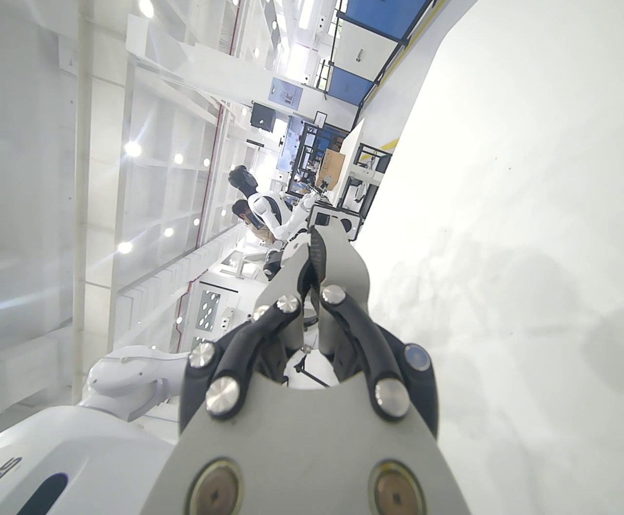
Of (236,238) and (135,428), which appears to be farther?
(236,238)

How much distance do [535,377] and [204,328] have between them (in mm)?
6264

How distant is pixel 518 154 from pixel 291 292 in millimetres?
268

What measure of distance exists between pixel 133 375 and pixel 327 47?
6.213 m

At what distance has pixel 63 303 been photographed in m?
3.157

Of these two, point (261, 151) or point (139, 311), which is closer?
point (139, 311)

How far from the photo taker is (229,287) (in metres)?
5.397

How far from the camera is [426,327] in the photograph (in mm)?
269

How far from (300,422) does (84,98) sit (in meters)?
4.282

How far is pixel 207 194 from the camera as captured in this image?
17.327 feet

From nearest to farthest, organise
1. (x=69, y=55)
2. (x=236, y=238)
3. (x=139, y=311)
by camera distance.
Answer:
(x=69, y=55) < (x=139, y=311) < (x=236, y=238)

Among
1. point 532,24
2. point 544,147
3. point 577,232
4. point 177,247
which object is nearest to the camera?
point 577,232

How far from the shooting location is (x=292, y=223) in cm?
168.2

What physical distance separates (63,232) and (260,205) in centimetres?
319.7

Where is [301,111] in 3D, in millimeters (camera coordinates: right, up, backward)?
(-258, 2426, -3951)

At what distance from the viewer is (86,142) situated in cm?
278.4

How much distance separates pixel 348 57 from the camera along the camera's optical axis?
3221 millimetres

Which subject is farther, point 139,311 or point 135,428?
point 139,311

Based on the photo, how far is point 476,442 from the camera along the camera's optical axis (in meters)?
0.175

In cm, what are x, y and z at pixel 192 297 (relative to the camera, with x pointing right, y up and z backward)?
(-297.0, -123.6, -527.8)

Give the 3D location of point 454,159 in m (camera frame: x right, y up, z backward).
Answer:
(0.200, 0.125, -0.319)

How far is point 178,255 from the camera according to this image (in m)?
5.009

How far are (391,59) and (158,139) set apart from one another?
3.970m
